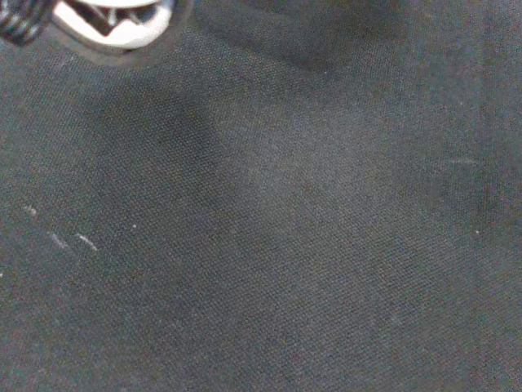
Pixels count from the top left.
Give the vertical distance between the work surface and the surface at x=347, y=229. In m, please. 0.000 m
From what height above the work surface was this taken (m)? 0.116 m
